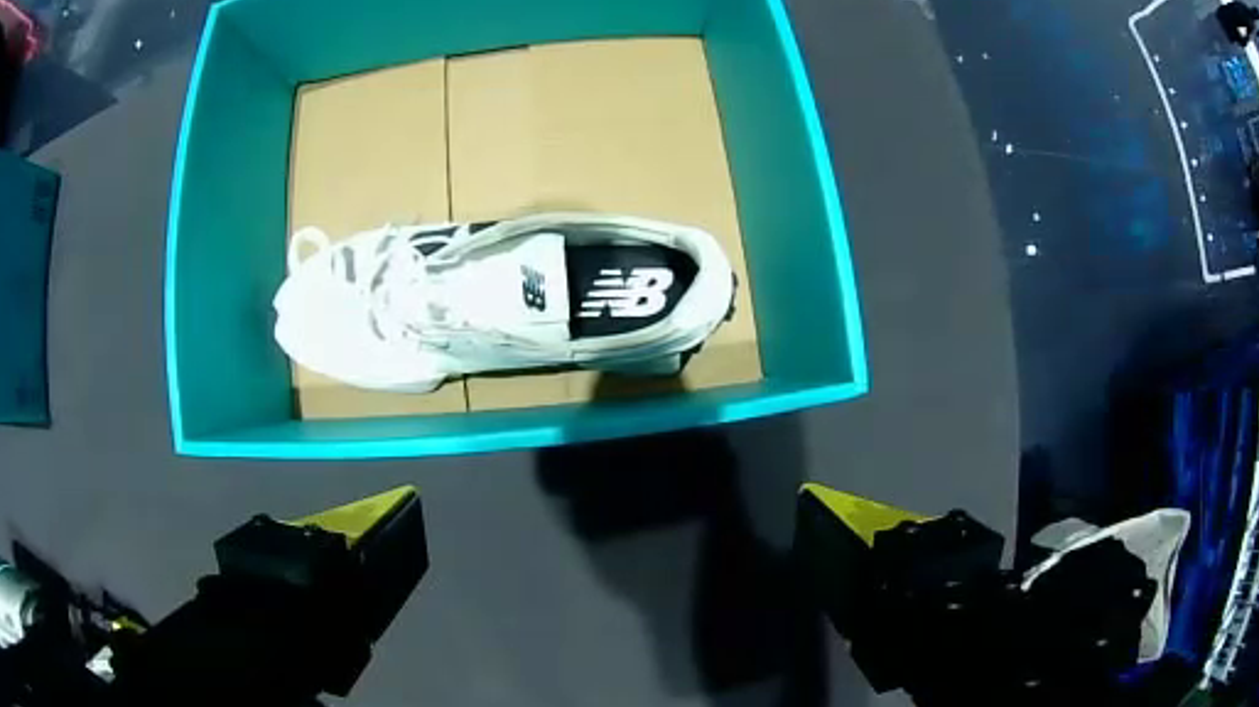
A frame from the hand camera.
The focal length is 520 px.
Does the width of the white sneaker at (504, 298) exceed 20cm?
no

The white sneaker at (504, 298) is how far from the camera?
about 25.8cm

